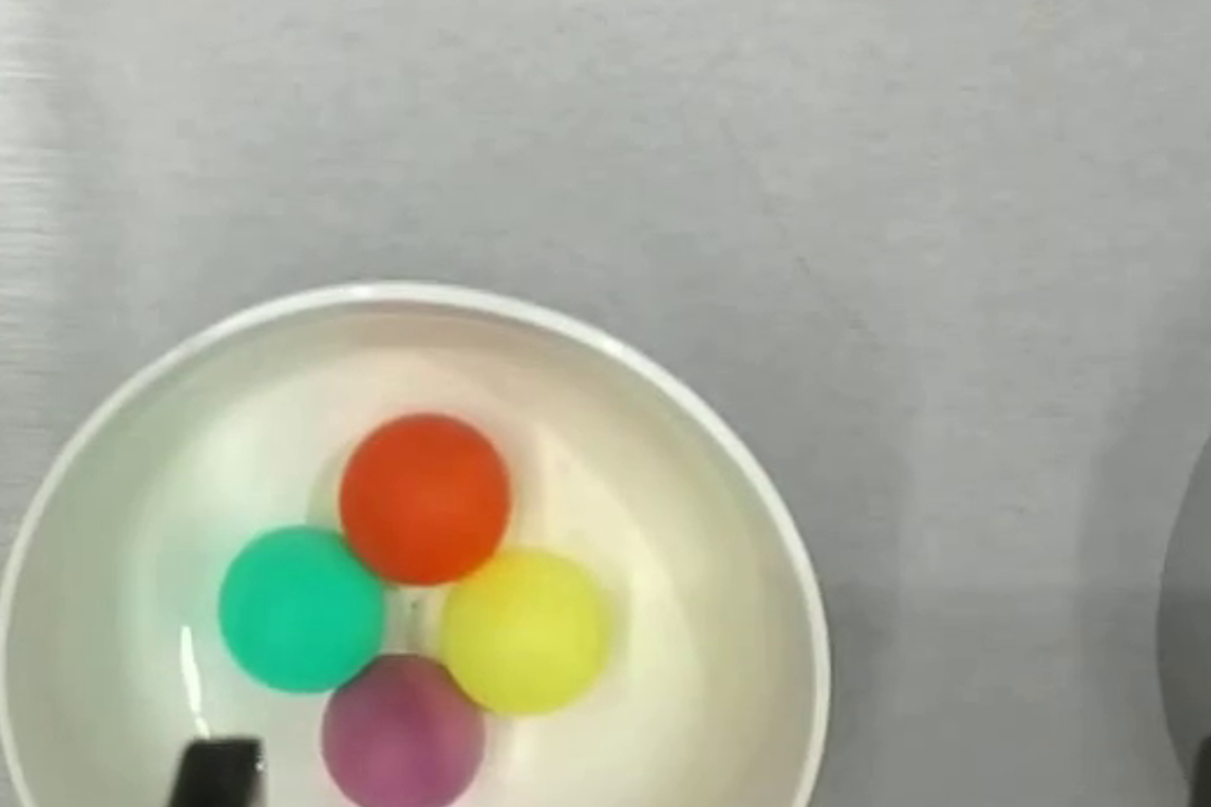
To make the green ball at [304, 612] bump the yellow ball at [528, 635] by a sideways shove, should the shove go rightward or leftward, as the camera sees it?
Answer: rightward
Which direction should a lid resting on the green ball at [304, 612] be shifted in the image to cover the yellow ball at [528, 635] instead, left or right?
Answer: right
